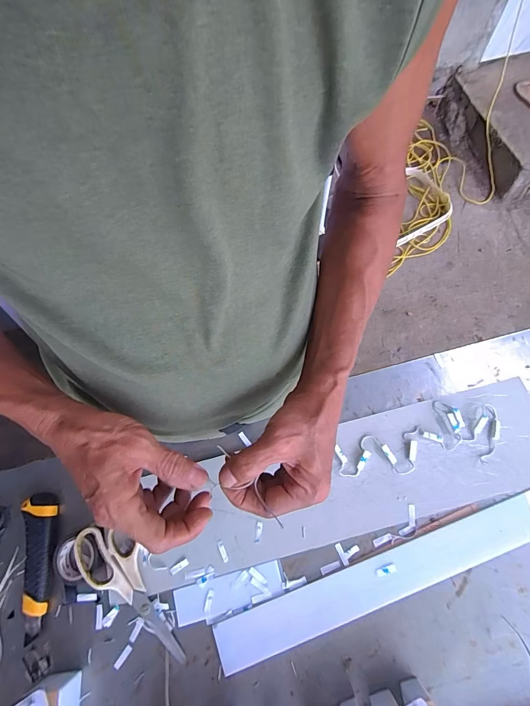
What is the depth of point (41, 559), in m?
0.416
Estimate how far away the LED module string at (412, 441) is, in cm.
45.3
